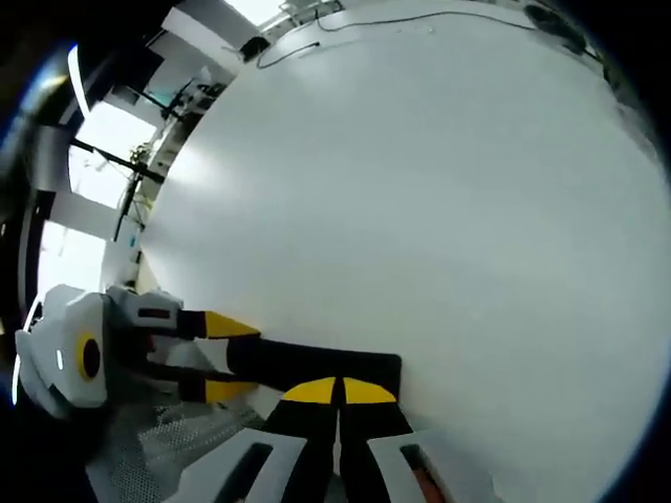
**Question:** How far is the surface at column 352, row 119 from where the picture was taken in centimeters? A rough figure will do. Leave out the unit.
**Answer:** 19

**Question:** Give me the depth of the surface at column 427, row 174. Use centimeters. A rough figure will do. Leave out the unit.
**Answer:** 14

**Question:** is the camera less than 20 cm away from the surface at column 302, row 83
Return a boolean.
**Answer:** False

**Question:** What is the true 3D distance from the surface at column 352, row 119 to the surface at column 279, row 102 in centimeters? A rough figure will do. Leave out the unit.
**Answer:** 19

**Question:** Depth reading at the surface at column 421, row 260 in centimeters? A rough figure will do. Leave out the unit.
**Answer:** 13

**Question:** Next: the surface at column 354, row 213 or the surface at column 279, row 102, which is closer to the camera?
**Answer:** surface at column 354, row 213

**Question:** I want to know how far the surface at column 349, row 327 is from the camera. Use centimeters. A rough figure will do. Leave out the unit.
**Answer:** 15

